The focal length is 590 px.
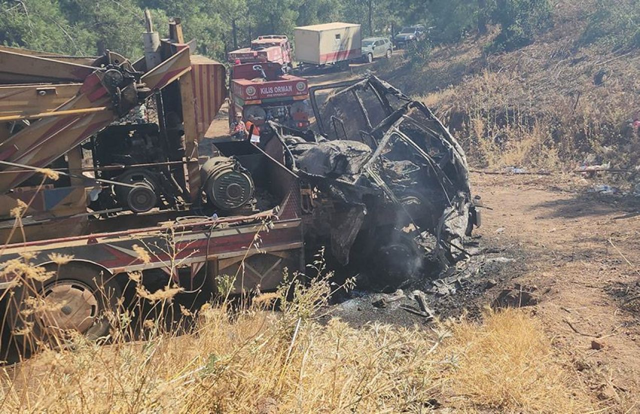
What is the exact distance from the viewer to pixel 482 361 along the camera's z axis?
15.9ft

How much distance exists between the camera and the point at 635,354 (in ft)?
17.0

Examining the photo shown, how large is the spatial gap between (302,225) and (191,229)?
1340 millimetres

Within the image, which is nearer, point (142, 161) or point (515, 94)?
point (142, 161)

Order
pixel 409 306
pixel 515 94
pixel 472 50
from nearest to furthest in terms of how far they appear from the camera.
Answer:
pixel 409 306 < pixel 515 94 < pixel 472 50

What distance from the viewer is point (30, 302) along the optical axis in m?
2.48

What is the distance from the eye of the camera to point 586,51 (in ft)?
63.6

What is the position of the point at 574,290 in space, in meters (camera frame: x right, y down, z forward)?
(2.89, 0.95, 6.70)

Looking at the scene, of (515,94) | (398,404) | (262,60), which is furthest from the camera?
(262,60)

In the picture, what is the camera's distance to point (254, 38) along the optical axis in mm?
33875

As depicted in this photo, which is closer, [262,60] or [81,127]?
[81,127]

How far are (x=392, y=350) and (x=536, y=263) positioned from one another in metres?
4.95

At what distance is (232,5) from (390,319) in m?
27.7

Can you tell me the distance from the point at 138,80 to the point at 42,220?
1.88 metres

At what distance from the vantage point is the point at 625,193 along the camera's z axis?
1122 cm

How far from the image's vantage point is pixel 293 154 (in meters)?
8.33

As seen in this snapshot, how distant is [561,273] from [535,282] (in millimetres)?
460

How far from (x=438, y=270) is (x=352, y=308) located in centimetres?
148

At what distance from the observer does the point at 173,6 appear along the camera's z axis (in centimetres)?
2722

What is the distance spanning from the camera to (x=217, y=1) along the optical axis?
30.2m

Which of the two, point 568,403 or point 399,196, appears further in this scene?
point 399,196

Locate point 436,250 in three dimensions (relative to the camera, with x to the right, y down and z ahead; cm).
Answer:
(154, 57, 780)

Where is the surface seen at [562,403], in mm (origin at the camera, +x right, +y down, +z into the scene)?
(1729, 1398, 4211)
